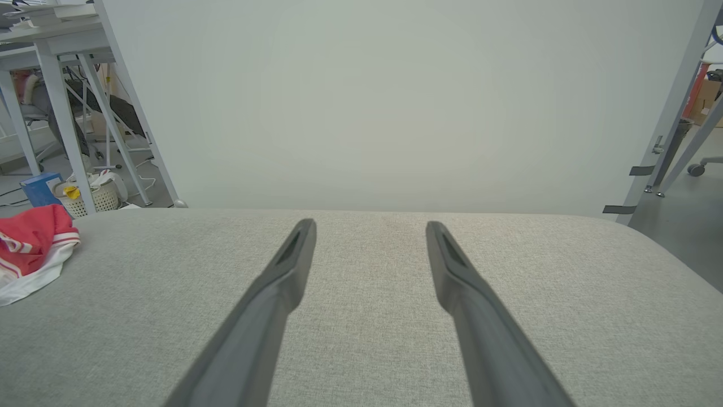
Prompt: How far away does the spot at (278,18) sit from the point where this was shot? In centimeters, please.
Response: ~51.8 centimeters

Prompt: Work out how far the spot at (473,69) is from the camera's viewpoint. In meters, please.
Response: ~0.507 meters

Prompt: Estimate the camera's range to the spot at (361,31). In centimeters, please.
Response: ~50.6 centimeters

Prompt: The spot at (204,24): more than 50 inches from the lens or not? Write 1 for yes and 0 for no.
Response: 0

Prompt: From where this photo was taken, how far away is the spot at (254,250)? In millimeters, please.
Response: ~369 millimeters

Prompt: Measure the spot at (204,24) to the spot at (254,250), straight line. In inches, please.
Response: ~19.2 inches

